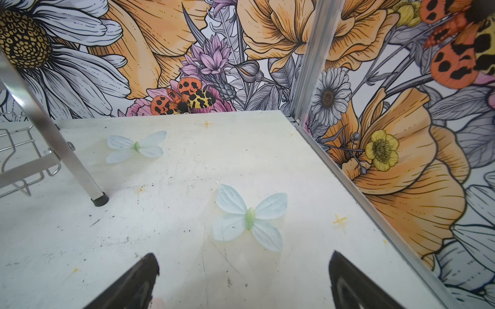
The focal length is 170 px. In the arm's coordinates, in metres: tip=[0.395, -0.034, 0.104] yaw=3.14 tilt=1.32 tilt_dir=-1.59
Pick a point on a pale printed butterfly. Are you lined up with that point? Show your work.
Pale printed butterfly: at (249, 217)
Going straight down, the gripper lands at: (234, 308)
Gap right in the picture ≈ 0.018 m
Gap up in the picture ≈ 0.090 m
Picture right, in the arm's axes = (cos(yaw), sin(yaw)) = (cos(3.14), sin(3.14)) = (-1.000, 0.002)
Picture up, in the arm's axes = (-sin(yaw), cos(yaw)) = (-0.002, -1.000)
Move = gap right × picture right + gap up × picture up = 0.018 × (-1.000, 0.002) + 0.090 × (-0.002, -1.000) = (-0.018, -0.090) m
New position = tip + move = (0.395, -0.034) + (-0.018, -0.090) = (0.377, -0.124) m
Length of the move = √((-0.018)² + (-0.090)²) = 0.092 m
Lined up (within 0.02 m)? 0.092 ≥ 0.02, so no
